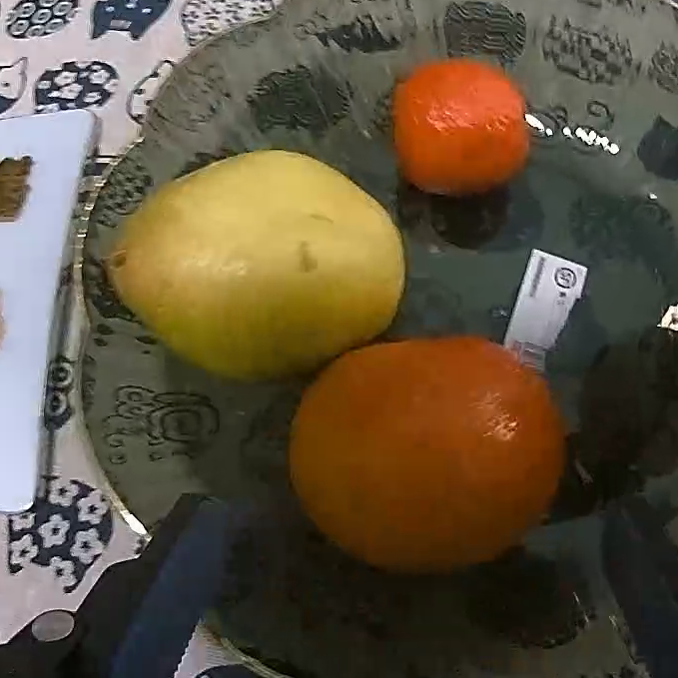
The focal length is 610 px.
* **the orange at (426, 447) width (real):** 6.4 cm
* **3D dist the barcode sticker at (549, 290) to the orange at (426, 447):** 9.7 cm
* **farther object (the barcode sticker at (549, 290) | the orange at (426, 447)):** the barcode sticker
